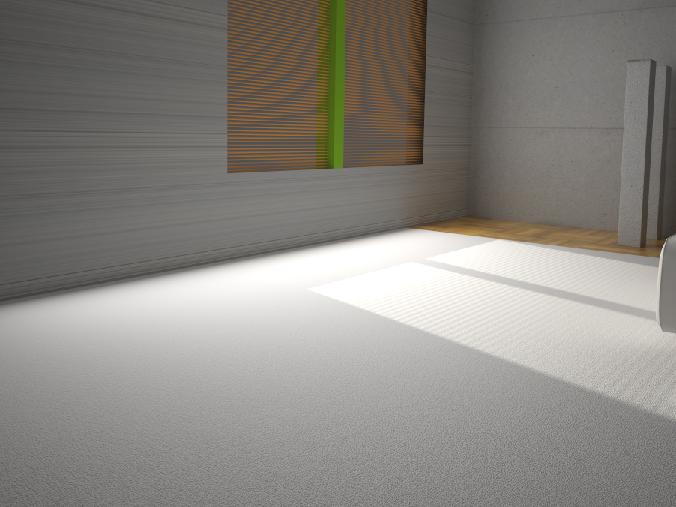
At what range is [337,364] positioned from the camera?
2880 millimetres

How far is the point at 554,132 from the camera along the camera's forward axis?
7260mm

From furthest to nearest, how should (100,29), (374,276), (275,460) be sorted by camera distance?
(374,276), (100,29), (275,460)

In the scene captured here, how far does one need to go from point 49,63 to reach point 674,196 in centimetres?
581

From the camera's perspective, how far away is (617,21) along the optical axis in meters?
6.67

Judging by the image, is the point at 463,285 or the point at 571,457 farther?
the point at 463,285

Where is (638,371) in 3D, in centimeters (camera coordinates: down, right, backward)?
(50, 127, -283)

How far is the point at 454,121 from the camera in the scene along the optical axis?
7564 millimetres

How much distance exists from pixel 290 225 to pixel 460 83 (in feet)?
10.5

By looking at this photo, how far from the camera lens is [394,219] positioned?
6837 millimetres

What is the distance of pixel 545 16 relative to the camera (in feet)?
23.4

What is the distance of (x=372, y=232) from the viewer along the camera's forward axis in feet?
21.5

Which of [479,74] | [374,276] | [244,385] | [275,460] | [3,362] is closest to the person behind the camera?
[275,460]

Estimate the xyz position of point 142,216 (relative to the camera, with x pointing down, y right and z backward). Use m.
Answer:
(-0.25, -1.31, -4.48)

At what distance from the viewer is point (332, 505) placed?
5.96 ft

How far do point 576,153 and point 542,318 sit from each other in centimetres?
409

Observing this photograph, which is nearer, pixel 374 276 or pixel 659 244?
pixel 374 276

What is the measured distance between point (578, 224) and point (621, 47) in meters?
1.93

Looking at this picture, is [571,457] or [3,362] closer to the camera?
[571,457]

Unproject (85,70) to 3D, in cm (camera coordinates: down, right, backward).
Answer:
(-112, -154, -401)

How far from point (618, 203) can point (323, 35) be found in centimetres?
362

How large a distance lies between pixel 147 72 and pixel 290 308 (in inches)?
74.8

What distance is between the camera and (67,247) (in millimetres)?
4099
